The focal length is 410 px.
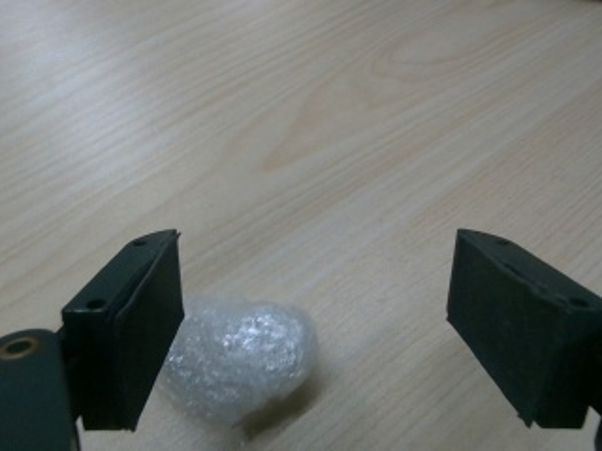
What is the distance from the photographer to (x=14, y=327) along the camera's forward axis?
133mm

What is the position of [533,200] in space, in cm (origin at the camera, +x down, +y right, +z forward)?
(-0.9, 8.4, 15.1)

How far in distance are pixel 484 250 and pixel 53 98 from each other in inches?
8.31

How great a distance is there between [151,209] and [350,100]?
10.0 cm

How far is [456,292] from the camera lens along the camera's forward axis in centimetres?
9.6

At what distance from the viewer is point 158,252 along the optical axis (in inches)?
3.27

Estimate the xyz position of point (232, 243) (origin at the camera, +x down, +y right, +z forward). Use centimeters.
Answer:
(0.6, -2.5, 14.8)

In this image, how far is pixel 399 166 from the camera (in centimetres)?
16.3

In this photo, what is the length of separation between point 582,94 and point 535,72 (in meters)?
0.022

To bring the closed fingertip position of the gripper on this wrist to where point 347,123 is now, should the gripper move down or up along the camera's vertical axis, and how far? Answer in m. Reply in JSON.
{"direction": "up", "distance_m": 0.052}

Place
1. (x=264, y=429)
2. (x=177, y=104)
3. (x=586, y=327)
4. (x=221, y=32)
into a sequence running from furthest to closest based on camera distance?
(x=221, y=32), (x=177, y=104), (x=264, y=429), (x=586, y=327)

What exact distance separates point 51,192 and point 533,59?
0.225 metres

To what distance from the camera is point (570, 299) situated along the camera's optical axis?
0.068m

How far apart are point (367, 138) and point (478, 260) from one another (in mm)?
97

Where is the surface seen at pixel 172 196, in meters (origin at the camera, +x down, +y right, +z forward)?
(-0.012, -0.052, 0.161)

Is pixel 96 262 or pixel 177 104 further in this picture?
pixel 177 104

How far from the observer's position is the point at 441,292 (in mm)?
133

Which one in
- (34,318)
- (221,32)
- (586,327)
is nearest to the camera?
(586,327)

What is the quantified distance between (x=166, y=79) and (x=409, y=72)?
11.9 cm

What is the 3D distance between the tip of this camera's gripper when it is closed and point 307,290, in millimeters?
26

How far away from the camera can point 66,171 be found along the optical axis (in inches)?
6.76

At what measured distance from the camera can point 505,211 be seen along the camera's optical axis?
0.149 metres

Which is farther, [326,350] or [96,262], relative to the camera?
[96,262]

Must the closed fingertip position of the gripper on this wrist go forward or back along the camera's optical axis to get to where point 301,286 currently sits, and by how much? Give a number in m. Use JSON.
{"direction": "forward", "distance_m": 0.023}

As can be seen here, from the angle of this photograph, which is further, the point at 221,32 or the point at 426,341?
the point at 221,32

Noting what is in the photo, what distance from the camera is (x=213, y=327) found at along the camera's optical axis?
109 millimetres

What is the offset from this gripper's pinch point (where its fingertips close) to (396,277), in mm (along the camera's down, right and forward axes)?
(10, 27, 23)
